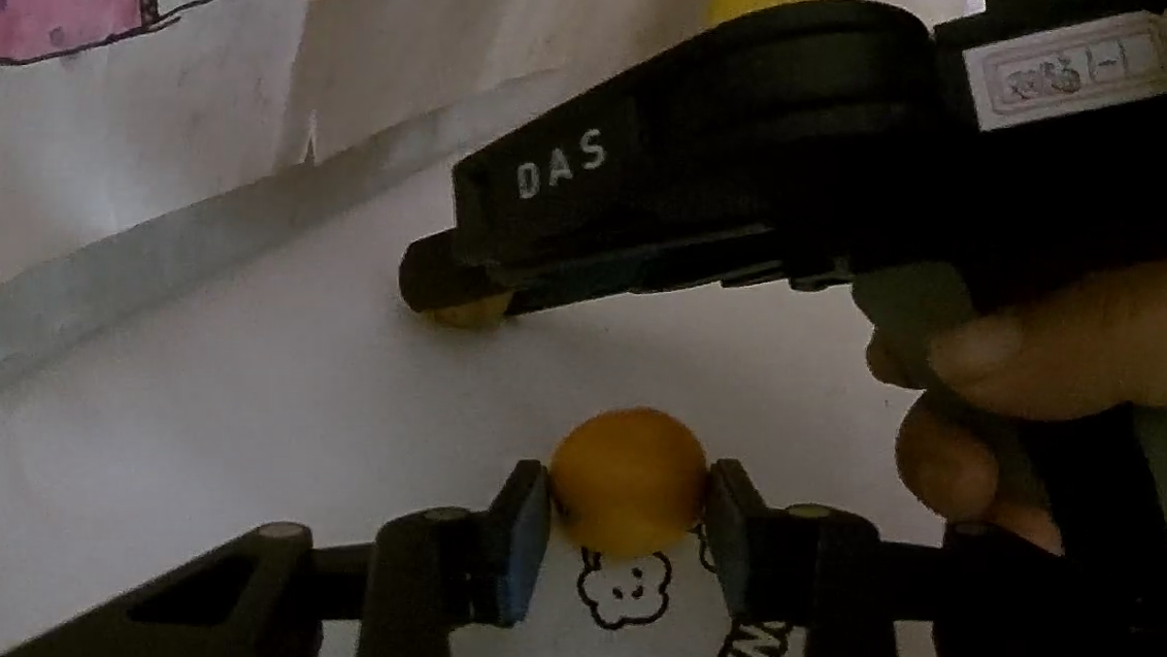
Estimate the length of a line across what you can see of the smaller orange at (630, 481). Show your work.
Physical size ≈ 3.0 cm
Endpoints: (613, 411), (648, 553)
Size in pixels = √((648 - 613)² + (553 - 411)²) = 146 px
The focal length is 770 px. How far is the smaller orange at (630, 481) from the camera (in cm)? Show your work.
Depth = focal length · physical size / size in pixels = 770 · 3.0 / 146 = 15.8 cm
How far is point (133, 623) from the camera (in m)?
0.07
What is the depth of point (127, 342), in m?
0.16
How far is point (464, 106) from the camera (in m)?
0.27
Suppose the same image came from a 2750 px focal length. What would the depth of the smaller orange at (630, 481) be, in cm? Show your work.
Depth = focal length · physical size / size in pixels = 2750 · 3.0 / 146 = 56.5 cm
